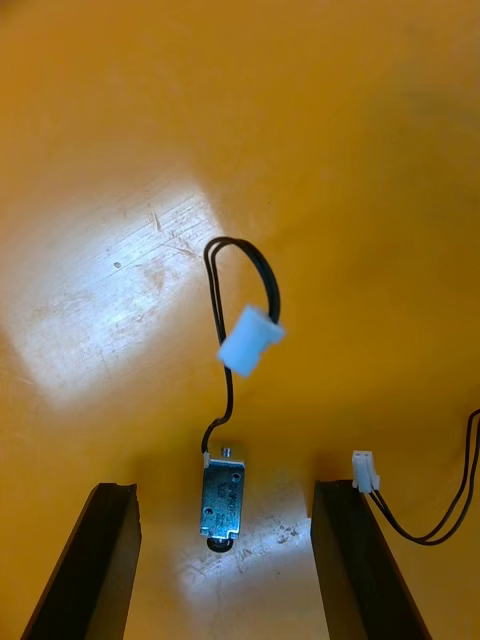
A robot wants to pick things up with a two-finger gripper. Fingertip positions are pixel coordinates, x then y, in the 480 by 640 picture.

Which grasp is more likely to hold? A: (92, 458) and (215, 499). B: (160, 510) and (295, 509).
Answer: B

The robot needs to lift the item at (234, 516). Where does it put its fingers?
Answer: [[166, 472], [285, 486]]

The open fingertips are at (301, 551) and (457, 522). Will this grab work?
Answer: No

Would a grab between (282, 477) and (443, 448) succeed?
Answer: Yes

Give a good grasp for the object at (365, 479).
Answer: [[307, 484], [417, 454]]

